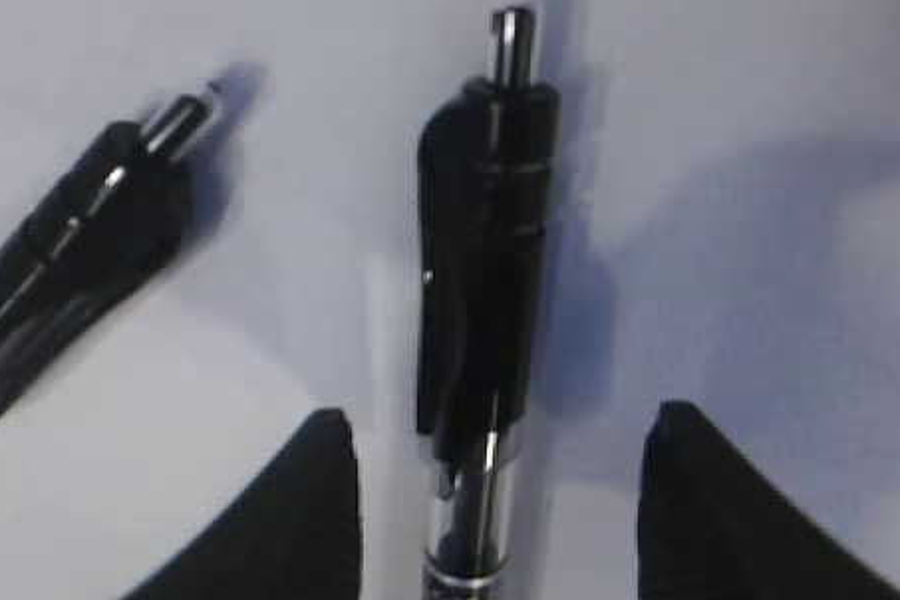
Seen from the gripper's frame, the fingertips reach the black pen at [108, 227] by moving 0.05 m left, 0.03 m up and 0.01 m forward.
